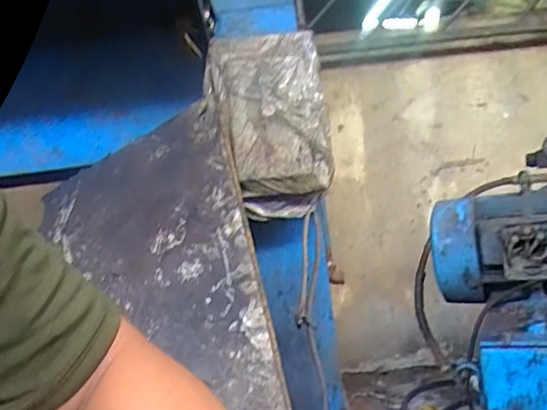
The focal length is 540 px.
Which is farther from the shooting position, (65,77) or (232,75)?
(65,77)

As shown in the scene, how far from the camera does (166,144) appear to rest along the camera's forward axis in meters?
0.936

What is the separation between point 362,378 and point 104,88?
0.987 metres

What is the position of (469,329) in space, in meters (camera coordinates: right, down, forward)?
(0.512, 0.324, 1.402)

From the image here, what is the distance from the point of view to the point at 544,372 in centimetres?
69.6

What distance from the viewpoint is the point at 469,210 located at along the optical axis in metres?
0.976

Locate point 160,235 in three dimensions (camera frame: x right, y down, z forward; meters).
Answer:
(-0.191, 0.051, 0.907)

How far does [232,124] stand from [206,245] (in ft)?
0.671

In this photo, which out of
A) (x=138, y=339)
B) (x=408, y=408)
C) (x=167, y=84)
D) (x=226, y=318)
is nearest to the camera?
(x=138, y=339)

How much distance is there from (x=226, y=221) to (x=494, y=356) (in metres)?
0.434

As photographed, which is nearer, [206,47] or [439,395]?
[206,47]

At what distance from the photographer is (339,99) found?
1.418 m

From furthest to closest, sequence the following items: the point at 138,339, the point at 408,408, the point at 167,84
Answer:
1. the point at 408,408
2. the point at 167,84
3. the point at 138,339

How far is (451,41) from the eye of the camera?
1.599 m

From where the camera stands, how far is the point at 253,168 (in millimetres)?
884

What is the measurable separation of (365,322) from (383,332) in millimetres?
59

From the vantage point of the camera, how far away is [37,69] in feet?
3.425

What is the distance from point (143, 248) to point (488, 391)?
57.6 cm

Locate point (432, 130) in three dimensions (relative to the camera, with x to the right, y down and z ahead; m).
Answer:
(0.431, -0.203, 1.453)

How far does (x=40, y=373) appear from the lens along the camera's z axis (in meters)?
0.258

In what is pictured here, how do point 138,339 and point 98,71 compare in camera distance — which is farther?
point 98,71

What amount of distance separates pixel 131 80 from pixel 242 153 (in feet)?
0.832

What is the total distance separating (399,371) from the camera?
4.757ft
